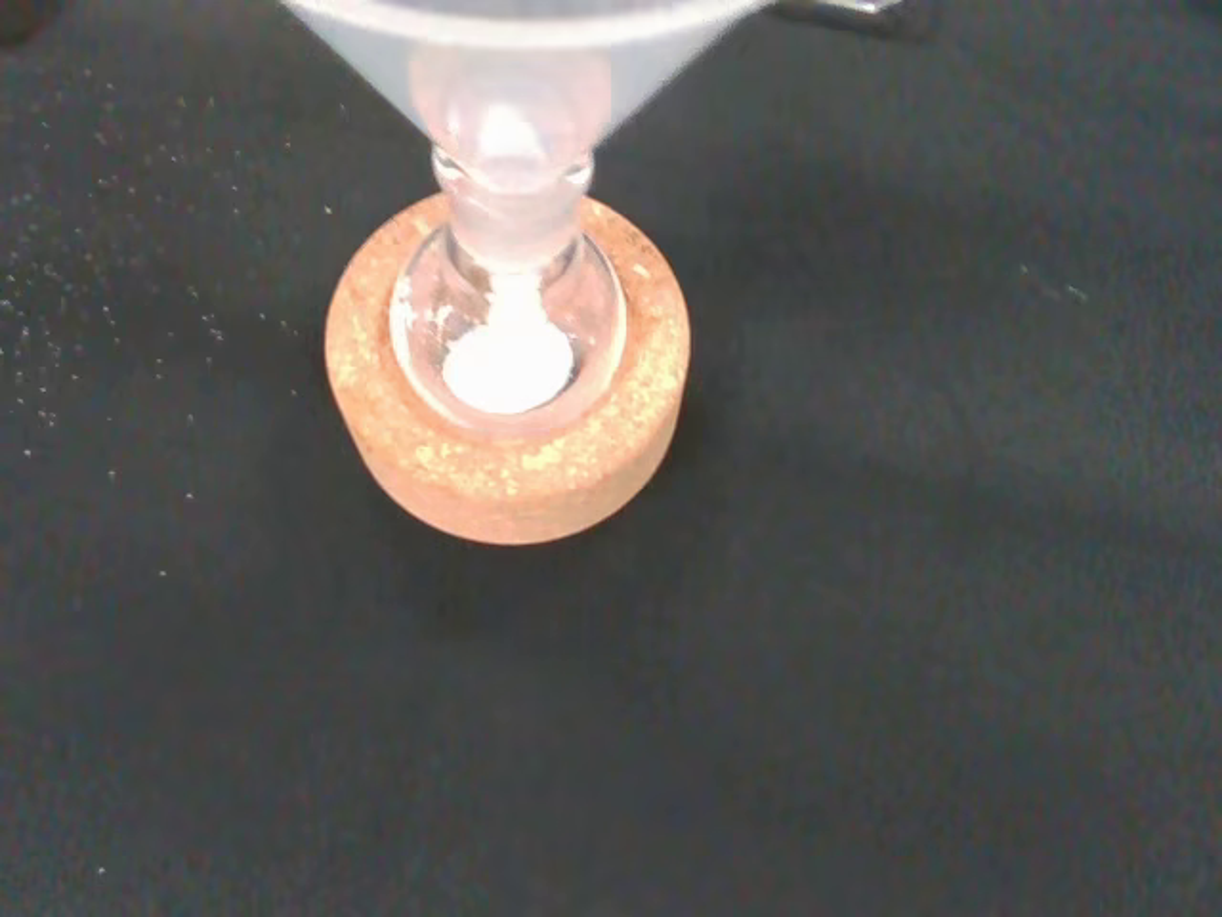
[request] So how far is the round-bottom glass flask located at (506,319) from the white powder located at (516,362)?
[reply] 1.1 cm
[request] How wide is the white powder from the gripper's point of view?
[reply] 2.2 cm
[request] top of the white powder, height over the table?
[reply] 5.5 cm
